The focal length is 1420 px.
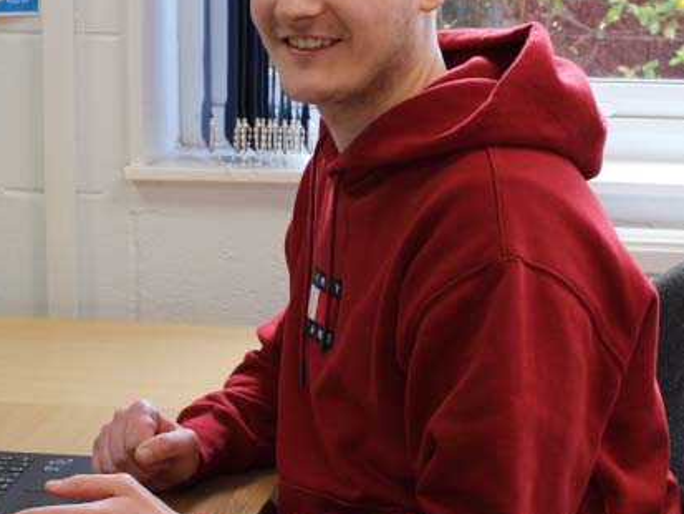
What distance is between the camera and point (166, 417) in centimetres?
150

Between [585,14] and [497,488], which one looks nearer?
[497,488]

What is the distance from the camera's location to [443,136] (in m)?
1.19

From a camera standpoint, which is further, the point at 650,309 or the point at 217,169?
the point at 217,169

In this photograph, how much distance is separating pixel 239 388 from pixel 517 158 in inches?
20.3

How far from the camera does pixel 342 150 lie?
139 cm

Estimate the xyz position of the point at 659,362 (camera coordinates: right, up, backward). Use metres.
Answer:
(0.32, -0.11, -1.44)

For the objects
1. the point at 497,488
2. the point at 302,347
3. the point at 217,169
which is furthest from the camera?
the point at 217,169

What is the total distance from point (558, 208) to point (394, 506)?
0.30m

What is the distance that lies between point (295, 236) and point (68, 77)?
72cm

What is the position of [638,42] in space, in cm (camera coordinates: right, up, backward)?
(48, 35, -228)

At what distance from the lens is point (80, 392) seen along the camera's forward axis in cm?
174

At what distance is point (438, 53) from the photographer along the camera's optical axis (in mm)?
1349

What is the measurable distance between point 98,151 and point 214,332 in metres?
0.36

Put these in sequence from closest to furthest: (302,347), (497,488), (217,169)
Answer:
(497,488), (302,347), (217,169)

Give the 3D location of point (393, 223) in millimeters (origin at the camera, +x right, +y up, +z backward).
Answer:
(45, 30, -1244)

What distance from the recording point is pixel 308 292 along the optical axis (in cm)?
140

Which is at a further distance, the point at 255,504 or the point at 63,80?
the point at 63,80

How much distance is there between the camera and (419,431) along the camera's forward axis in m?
1.17

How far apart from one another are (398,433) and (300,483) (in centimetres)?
16

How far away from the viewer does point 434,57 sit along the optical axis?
1.34 metres

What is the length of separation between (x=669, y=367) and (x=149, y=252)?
994 mm

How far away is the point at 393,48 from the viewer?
129 centimetres
